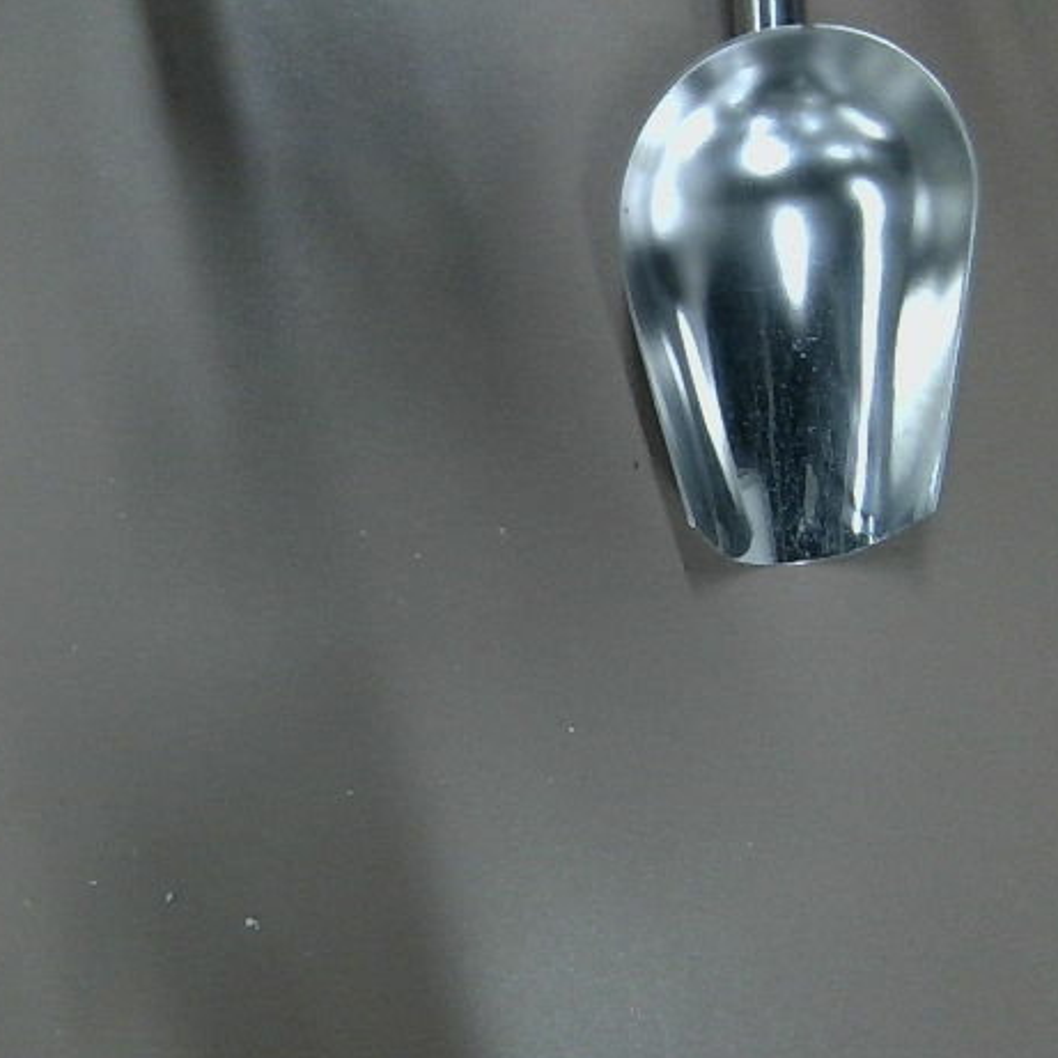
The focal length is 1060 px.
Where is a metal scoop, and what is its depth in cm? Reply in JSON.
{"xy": [802, 189], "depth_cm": 29.1}
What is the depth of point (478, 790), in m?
0.32
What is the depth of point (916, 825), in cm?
30.9
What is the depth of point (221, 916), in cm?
32.6
